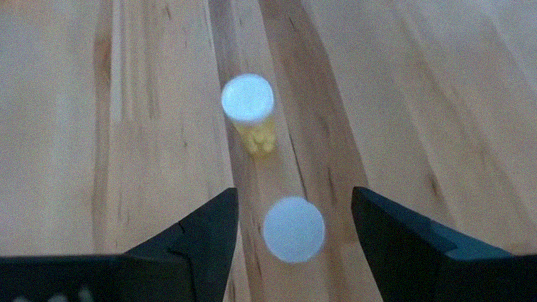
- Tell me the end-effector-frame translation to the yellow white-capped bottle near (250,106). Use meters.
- 0.022 m to the left, then 0.029 m up, then 0.037 m forward
